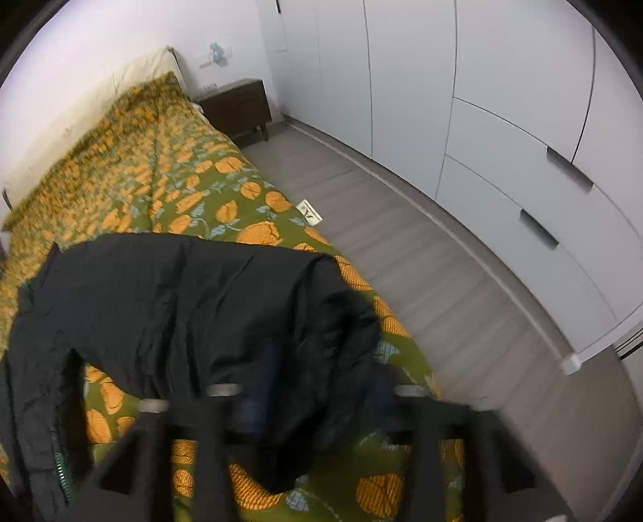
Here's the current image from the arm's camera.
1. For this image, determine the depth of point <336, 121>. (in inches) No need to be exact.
Somewhere near 44 inches.
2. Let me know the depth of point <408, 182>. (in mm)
892 millimetres or so.
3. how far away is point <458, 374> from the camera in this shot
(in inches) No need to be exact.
I'd estimate 22 inches.
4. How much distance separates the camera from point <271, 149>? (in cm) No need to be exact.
It's about 135 centimetres away.
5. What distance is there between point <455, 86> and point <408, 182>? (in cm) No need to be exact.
Roughly 47 centimetres in a straight line.
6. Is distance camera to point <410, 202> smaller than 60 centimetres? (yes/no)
No.
